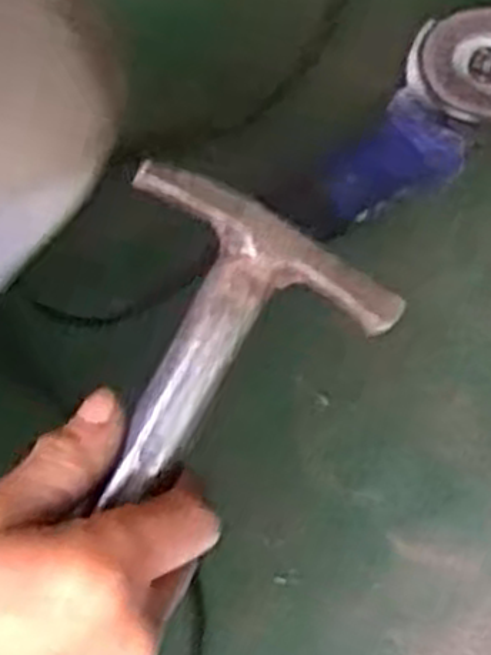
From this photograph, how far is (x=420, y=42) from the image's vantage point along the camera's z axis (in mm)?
841

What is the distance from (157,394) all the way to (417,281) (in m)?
0.52

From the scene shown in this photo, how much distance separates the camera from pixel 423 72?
835 mm

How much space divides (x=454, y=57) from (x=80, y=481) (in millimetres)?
592

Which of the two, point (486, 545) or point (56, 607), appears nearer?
point (56, 607)

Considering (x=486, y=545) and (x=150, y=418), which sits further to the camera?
(x=486, y=545)

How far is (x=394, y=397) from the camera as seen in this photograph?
2.618 ft

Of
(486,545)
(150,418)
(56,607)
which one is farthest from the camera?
(486,545)

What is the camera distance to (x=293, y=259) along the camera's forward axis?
36.3 centimetres

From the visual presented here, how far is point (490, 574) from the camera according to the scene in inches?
29.11

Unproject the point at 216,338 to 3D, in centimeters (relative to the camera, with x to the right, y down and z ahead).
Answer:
(-1.0, 0.4, 36.1)

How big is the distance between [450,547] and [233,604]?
0.511ft

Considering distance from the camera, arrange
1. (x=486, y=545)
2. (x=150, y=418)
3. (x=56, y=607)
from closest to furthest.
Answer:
(x=56, y=607), (x=150, y=418), (x=486, y=545)

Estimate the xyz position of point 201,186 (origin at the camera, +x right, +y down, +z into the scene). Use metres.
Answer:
(-0.015, -0.046, 0.357)

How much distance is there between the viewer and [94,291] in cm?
85.0

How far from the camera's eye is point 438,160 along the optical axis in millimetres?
829

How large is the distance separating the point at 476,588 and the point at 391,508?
0.254ft

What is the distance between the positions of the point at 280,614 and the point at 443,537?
12.7 cm

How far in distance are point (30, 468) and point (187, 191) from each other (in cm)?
10.4

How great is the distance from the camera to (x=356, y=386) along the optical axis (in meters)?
0.80

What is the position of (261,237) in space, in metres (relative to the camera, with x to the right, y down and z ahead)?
(0.005, -0.029, 0.362)

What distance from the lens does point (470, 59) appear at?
0.84m
